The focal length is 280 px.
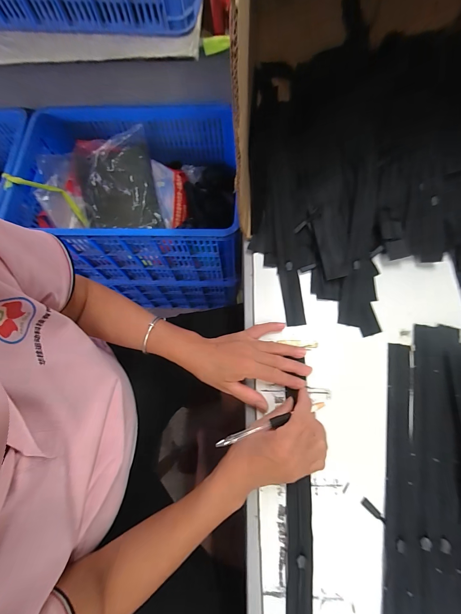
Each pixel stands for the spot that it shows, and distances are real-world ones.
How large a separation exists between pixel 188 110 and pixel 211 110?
0.211 feet

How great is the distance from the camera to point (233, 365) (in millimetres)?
374

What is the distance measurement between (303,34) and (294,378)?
0.688 metres

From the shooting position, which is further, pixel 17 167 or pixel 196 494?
pixel 17 167

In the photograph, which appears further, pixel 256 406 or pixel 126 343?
pixel 126 343

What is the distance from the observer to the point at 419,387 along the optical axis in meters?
0.386

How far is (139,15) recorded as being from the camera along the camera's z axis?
60.4 cm

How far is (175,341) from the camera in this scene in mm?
407

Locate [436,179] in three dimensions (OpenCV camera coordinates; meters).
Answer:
(0.307, -0.191, 0.413)

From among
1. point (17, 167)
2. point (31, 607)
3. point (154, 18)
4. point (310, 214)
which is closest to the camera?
point (31, 607)

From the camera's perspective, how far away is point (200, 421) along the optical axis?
3.471 feet

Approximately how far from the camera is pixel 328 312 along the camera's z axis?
0.426 m

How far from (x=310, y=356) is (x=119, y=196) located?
0.710m

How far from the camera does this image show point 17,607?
0.678 ft

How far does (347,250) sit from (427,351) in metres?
0.185

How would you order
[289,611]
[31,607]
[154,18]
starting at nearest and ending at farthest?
[31,607] < [289,611] < [154,18]

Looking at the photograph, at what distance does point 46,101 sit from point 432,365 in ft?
3.479

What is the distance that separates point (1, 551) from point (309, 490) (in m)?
0.316

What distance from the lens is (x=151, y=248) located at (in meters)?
0.750

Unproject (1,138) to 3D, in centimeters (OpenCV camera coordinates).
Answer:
(-69.9, -51.5, 84.5)

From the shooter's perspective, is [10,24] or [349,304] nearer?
[349,304]

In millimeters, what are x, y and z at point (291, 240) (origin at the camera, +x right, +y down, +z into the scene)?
(100, -108, 451)

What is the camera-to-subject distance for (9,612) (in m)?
0.201
